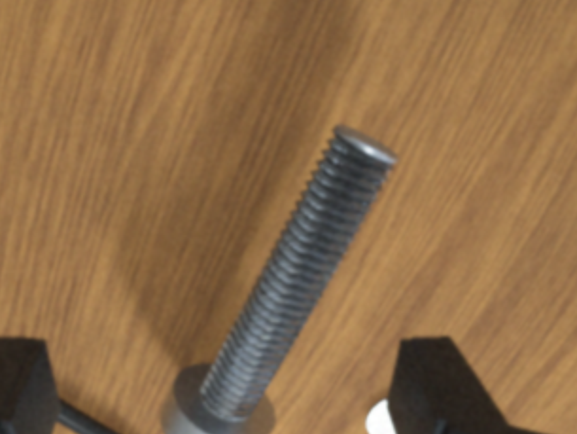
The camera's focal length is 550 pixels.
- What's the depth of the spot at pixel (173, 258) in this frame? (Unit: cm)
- 14.0 cm.
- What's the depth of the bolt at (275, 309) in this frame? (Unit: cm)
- 12.3 cm.
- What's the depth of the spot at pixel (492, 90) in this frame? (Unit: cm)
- 12.9 cm.
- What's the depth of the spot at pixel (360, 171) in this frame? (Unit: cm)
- 11.1 cm.
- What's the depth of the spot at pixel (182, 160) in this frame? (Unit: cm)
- 13.0 cm.
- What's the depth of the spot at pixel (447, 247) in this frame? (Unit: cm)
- 14.5 cm.
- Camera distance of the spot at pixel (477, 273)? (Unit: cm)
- 14.9 cm.
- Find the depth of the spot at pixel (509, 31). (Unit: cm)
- 12.3 cm.
